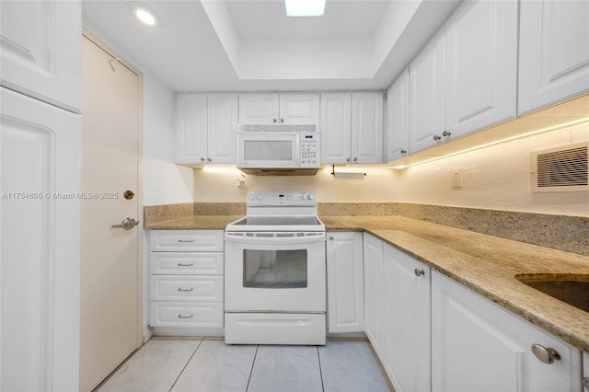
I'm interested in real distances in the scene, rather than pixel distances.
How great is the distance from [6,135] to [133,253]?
4.46 feet

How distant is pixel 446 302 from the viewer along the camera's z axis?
2.48ft

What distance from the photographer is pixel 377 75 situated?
174 centimetres

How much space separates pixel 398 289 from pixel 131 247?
174 centimetres

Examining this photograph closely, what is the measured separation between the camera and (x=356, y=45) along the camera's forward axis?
1.77 m

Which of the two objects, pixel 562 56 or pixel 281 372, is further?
pixel 281 372

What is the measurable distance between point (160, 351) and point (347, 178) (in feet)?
7.03

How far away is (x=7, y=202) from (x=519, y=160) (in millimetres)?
1879

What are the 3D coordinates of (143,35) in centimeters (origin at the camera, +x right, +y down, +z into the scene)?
(-93, -99, 133)

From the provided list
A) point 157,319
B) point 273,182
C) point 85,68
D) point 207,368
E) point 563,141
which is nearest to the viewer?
point 563,141

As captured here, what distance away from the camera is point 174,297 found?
1681 mm

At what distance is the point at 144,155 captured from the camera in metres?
1.64

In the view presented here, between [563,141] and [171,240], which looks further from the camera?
[171,240]

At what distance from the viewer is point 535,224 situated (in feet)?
3.34

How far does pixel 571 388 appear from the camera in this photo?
0.42m

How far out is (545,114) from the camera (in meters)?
0.77

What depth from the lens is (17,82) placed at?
0.45m

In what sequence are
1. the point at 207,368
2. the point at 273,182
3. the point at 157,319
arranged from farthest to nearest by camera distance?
the point at 273,182 → the point at 157,319 → the point at 207,368

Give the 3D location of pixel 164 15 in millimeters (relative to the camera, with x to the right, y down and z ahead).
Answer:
(-712, -989, 1182)

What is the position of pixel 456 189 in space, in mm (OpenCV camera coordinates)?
(1146, -49, 1533)

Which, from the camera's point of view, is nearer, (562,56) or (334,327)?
(562,56)

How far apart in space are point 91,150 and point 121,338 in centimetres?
124

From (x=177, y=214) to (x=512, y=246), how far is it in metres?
2.37
